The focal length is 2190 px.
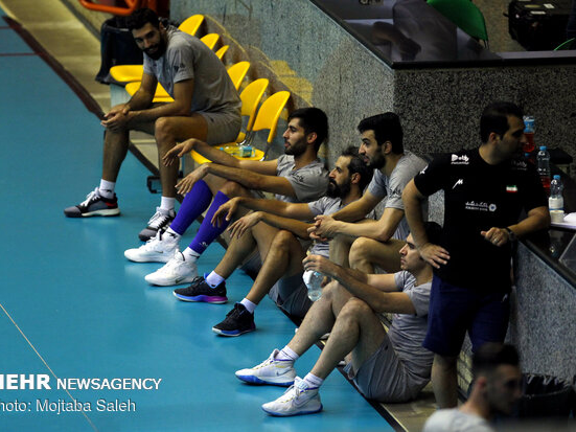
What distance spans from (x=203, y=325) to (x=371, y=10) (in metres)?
3.49

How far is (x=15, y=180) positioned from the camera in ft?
63.1

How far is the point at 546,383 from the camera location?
937 cm

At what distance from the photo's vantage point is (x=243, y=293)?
14656 mm

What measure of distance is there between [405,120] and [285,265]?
3.76 feet

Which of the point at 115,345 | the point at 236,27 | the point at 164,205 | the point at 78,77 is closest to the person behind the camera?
the point at 115,345

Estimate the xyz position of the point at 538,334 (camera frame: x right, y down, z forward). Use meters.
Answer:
(1.14, 0.54, 9.99)

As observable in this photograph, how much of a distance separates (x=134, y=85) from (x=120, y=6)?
616cm

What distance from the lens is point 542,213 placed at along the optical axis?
33.1 ft

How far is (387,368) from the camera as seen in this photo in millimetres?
11140

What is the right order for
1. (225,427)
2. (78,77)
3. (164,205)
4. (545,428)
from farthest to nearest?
(78,77) > (164,205) > (225,427) > (545,428)

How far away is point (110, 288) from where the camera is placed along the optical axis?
14852 mm

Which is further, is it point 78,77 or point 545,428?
point 78,77

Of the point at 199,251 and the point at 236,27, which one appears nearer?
the point at 199,251

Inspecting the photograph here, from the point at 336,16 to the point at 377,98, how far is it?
1.85 m

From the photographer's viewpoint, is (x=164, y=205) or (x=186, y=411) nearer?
(x=186, y=411)

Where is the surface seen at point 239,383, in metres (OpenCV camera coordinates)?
(-0.26, 0.92, 12.00)

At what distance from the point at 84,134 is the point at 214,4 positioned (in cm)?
185

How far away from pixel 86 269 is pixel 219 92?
2363mm

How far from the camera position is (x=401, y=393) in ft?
37.2

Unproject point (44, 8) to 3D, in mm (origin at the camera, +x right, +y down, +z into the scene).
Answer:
(-3662, -3112, 32940)

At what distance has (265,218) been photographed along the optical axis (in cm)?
1299

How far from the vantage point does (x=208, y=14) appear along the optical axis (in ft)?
73.1
